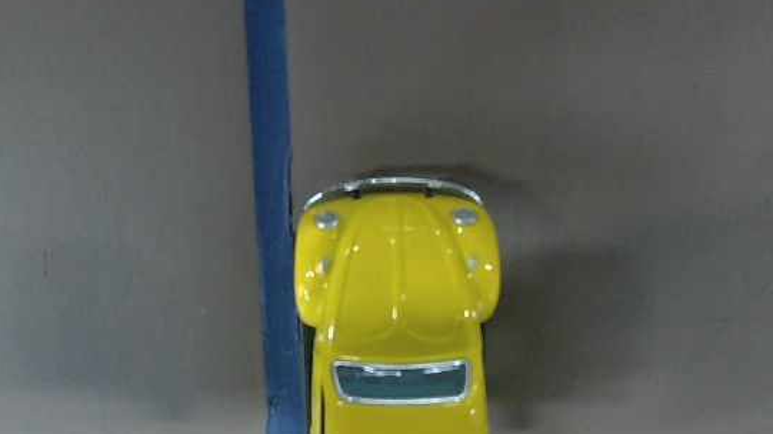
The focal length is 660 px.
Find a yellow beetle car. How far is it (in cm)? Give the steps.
Position in the image: (396, 269)
Endpoints: (312, 378), (483, 378)
Span in pixels = 483 - 312 = 171 px
Physical span ≈ 3.9 cm
Depth = focal length * physical span / span in pixels = 660 * 3.9 / 171 = 15.1 cm
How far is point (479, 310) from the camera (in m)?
0.146
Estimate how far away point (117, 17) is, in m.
0.165
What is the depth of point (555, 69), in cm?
16.3
